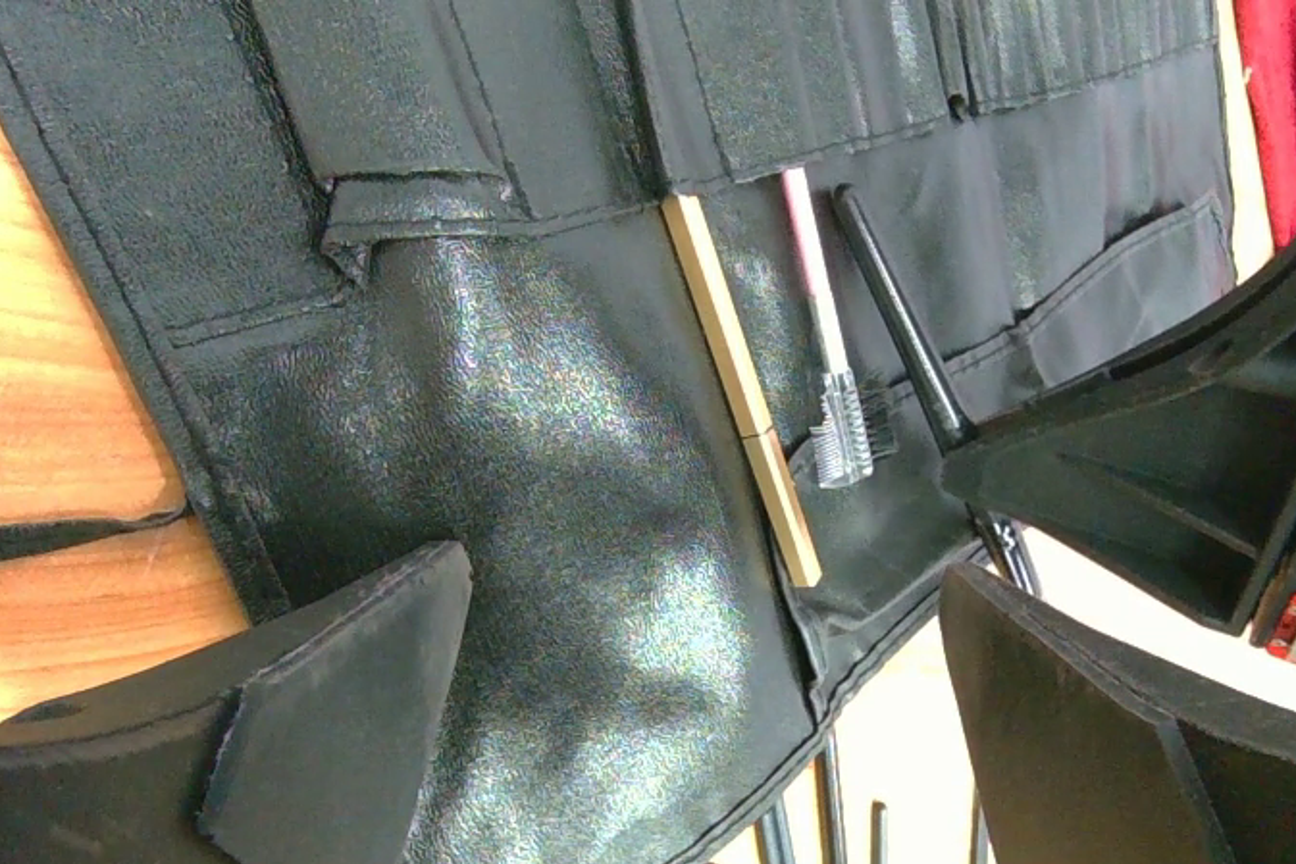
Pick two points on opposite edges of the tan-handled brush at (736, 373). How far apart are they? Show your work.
Actual size ≈ 9.4 cm
Endpoints: (678, 196), (807, 585)
Size in the image = √((807 − 678)² + (585 − 196)²) = 410 px
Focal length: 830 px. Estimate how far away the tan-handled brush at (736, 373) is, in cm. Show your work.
Depth = focal length × actual size / size in the image = 830 × 9.4 / 410 = 19.0 cm
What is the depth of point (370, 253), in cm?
14.0
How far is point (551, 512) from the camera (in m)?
0.164
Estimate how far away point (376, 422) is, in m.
0.142
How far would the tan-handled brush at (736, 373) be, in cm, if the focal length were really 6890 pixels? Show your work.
Depth = focal length × actual size / size in the image = 6890 × 9.4 / 410 = 158.0 cm
